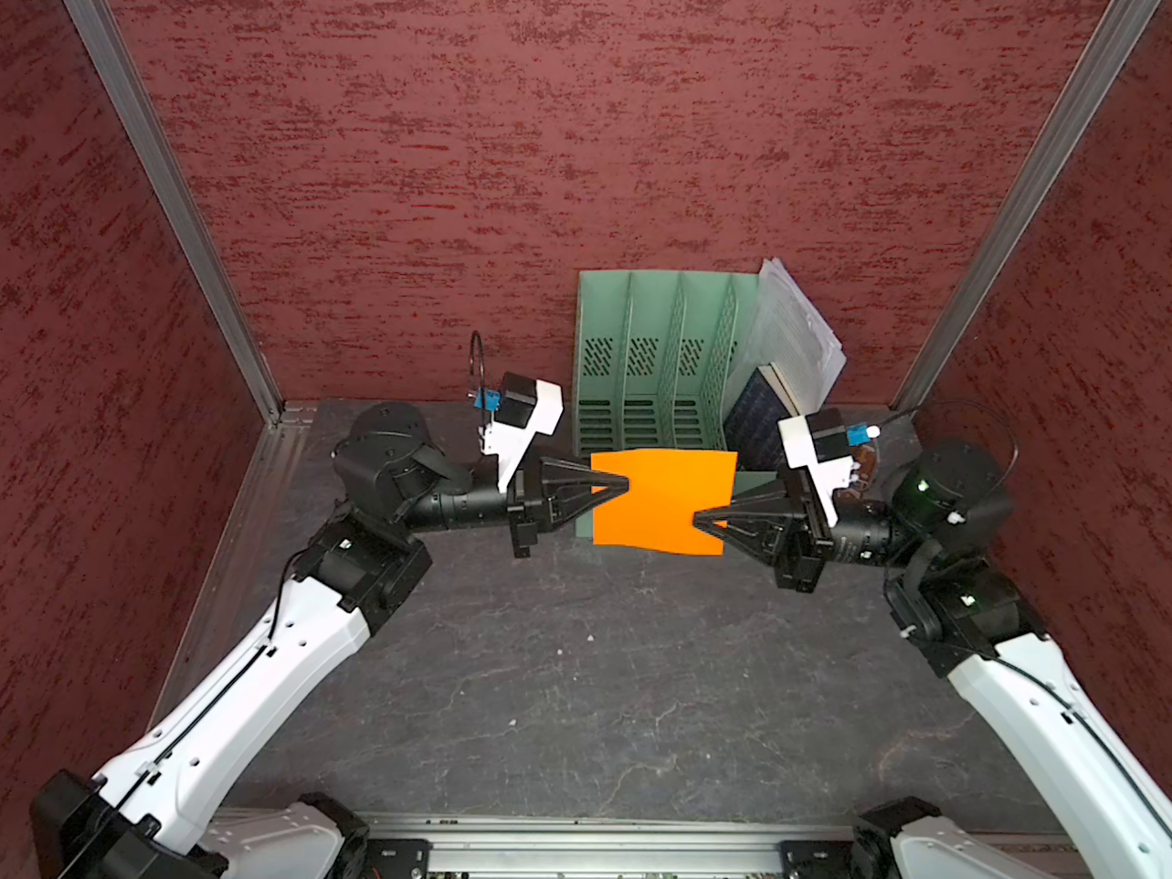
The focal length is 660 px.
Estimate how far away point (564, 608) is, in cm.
97.4
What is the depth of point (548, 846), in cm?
79.2
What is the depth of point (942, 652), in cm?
50.8
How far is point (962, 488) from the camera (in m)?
0.479
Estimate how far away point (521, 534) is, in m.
0.530
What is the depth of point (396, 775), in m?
0.827
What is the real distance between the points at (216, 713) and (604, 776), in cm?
53.5
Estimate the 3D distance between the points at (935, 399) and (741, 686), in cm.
66.0
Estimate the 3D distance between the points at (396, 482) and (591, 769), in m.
0.526
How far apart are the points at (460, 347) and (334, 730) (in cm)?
64.7
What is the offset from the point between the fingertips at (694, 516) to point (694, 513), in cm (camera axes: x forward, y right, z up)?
-0.1, 0.0, 0.3
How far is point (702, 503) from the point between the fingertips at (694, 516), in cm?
1.5
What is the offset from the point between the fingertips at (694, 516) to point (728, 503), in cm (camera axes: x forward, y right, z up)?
-1.2, 2.6, 1.3
